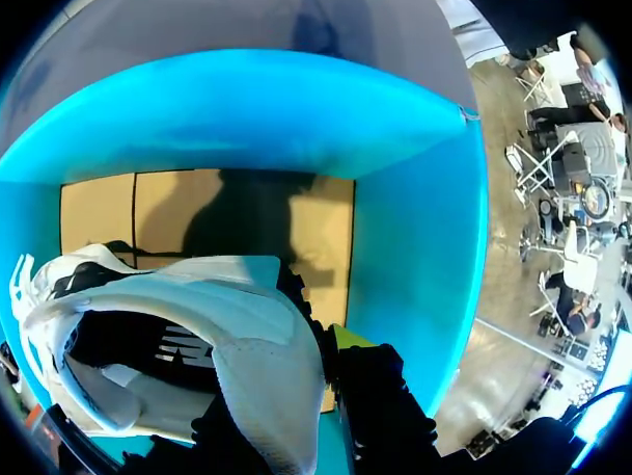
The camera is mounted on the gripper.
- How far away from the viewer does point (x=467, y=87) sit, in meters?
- ~0.237 meters
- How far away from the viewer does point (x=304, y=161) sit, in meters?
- ~0.152 meters
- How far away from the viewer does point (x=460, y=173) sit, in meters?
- ~0.079 meters
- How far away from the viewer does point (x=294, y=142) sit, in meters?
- ~0.116 meters
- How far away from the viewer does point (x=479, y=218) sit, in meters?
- ~0.071 meters
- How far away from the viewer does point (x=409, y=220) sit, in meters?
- ~0.120 meters
